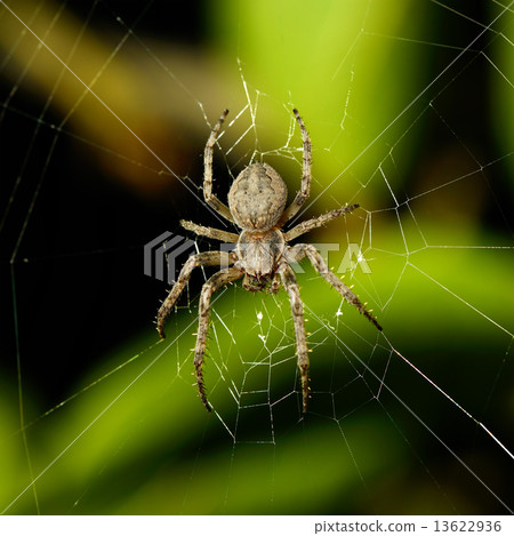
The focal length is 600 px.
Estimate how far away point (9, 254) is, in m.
0.054
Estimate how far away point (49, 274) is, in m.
0.057
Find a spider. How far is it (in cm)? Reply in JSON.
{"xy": [257, 248], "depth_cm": 6.4}
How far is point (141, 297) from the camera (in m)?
0.059
